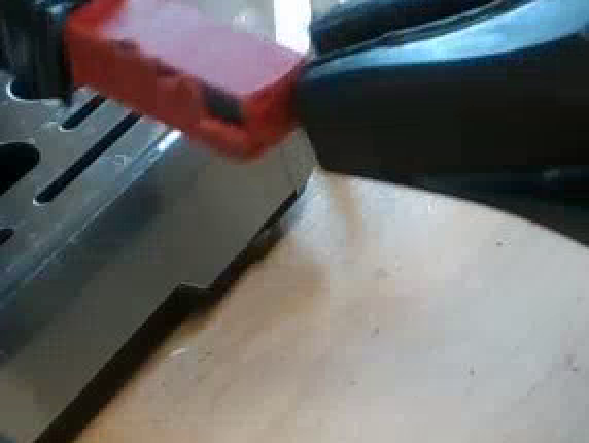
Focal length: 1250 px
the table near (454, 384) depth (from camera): 37 centimeters
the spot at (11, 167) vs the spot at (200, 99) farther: the spot at (11, 167)
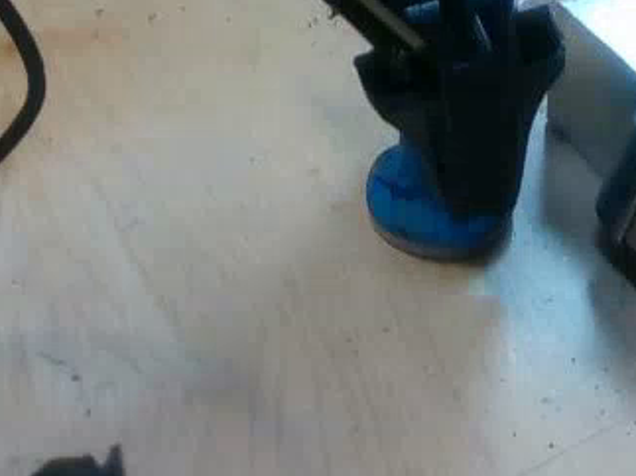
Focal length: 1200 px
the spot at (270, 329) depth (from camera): 38 centimeters
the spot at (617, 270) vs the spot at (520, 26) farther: the spot at (617, 270)
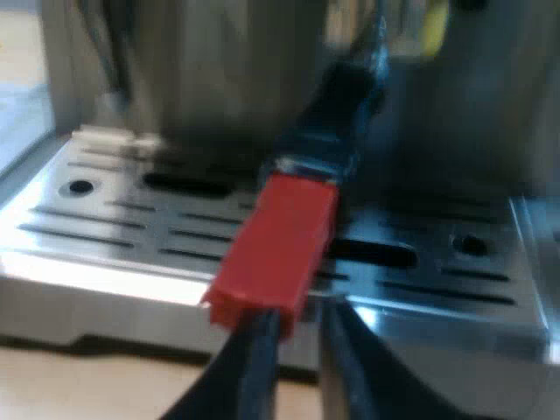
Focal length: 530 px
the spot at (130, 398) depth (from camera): 23 centimeters
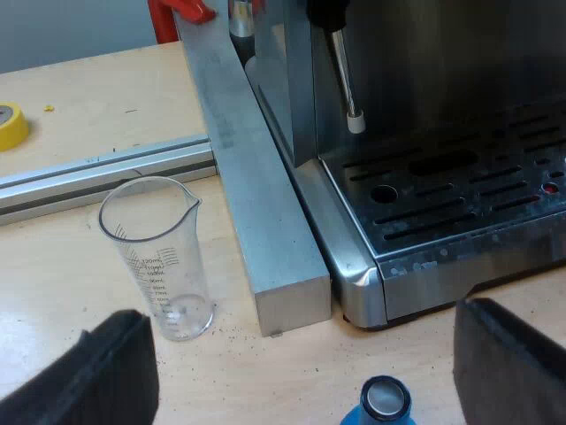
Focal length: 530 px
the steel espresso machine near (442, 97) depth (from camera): 42 centimeters
